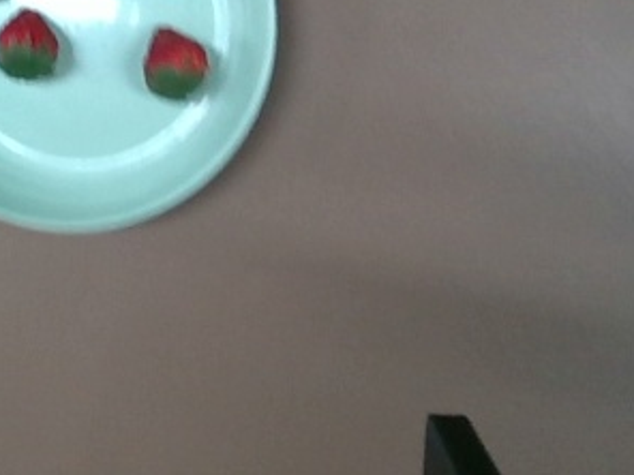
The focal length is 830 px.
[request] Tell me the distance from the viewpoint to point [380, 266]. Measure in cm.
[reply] It's about 43.3 cm away.
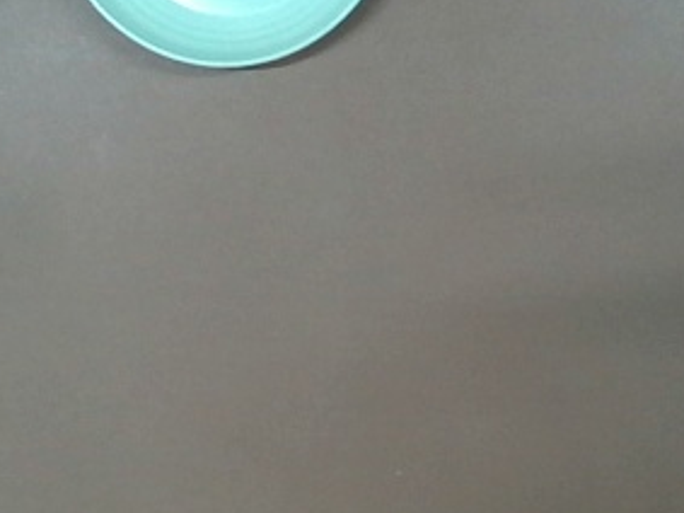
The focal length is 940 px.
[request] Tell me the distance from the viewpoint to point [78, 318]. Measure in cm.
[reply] It's about 59.4 cm away.
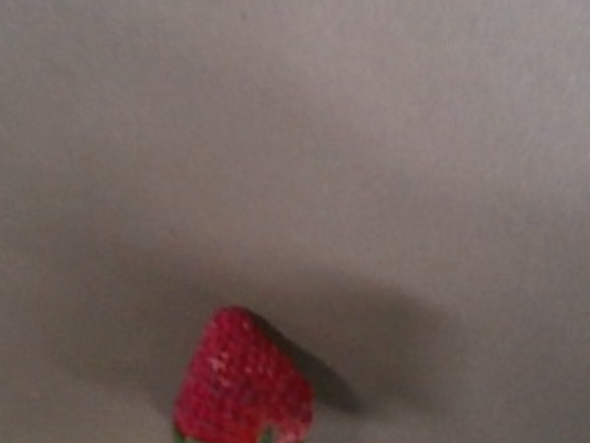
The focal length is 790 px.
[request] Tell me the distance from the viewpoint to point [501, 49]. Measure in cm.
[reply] It's about 16.4 cm away.
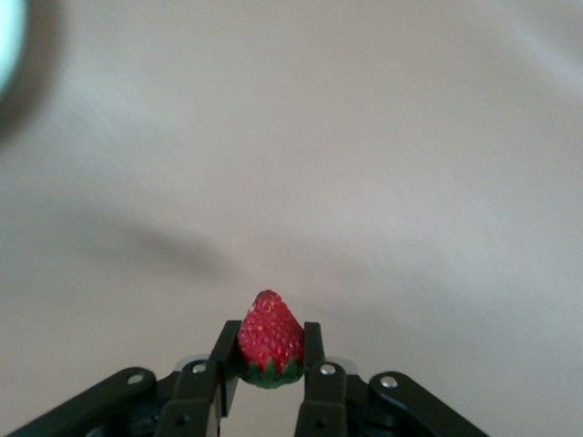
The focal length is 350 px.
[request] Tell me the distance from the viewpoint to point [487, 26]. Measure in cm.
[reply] It's about 26.0 cm away.
